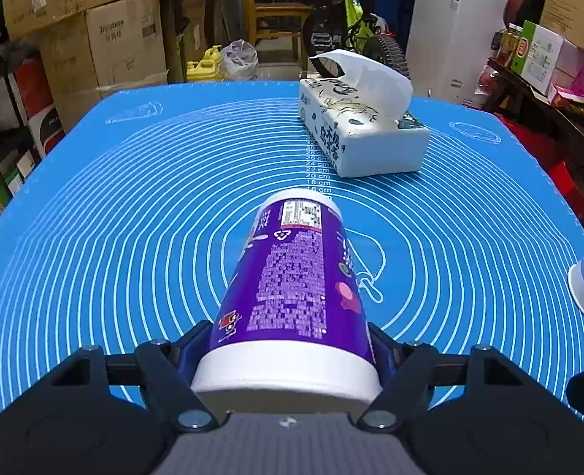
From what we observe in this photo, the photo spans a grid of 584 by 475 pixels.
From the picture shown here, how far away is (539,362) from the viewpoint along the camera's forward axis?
16.2cm

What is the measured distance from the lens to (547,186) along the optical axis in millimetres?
317

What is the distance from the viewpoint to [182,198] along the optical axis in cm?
25.9

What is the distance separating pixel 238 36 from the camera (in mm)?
1701

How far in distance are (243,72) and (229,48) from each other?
197mm

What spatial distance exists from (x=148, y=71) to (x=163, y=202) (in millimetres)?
962

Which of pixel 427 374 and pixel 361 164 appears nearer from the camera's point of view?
pixel 427 374

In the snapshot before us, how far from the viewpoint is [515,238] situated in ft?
0.80

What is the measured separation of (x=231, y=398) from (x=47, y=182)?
1.128 feet

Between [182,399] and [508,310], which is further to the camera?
[508,310]

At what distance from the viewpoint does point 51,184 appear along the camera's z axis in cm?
27.5

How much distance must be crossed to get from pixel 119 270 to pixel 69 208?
111 millimetres

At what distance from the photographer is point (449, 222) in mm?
252

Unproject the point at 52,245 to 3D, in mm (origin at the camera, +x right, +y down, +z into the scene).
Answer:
(-208, 4, 217)

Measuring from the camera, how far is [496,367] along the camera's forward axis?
75mm

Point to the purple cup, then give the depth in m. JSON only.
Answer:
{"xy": [288, 280], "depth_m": 0.120}

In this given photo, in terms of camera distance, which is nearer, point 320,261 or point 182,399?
point 182,399

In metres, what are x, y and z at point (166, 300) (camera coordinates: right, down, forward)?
(-0.082, 0.041, 0.191)

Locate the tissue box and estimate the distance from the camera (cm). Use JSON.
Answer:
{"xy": [362, 124], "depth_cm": 25.6}
